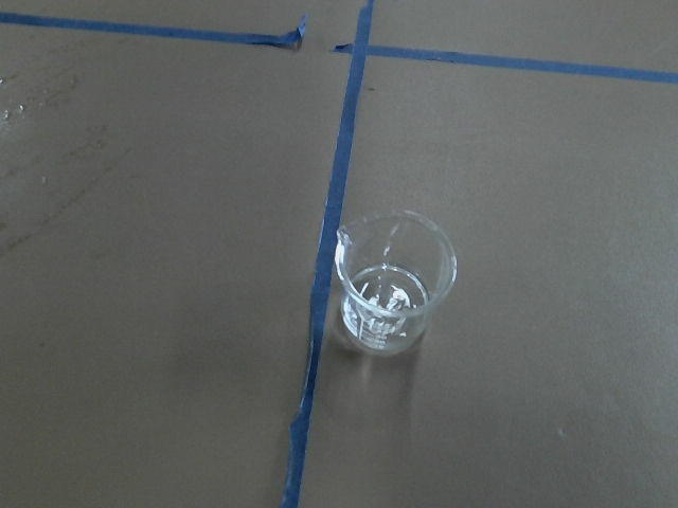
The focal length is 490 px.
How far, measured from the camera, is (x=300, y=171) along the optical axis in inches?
11.74

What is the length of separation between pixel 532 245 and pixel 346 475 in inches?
6.25

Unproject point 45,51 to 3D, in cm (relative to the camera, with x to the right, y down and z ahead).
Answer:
(-20.9, -14.2, 34.5)

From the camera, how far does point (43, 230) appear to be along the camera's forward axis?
0.28 metres

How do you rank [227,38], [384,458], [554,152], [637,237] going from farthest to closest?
[227,38]
[554,152]
[637,237]
[384,458]

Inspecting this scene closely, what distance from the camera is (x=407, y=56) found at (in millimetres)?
343

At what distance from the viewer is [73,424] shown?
23.1cm

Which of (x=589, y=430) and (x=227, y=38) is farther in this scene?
(x=227, y=38)

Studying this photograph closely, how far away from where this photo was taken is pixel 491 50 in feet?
1.14

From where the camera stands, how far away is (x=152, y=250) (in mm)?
273

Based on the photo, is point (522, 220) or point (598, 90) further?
point (598, 90)

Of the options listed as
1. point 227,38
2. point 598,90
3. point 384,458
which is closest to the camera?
point 384,458

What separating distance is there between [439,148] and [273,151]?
103mm

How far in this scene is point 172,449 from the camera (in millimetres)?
226

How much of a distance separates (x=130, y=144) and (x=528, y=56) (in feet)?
0.90

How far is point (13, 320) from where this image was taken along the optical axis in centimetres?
25.4

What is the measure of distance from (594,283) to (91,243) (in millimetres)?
279

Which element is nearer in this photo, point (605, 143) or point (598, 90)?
point (605, 143)

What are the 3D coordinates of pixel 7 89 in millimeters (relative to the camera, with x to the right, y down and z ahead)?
(-223, -110, 328)

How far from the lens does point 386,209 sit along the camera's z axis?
286mm

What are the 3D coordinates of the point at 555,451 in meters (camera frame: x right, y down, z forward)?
(0.100, 0.093, 0.228)

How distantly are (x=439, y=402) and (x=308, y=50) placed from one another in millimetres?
252

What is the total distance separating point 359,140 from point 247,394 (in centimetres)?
16.7
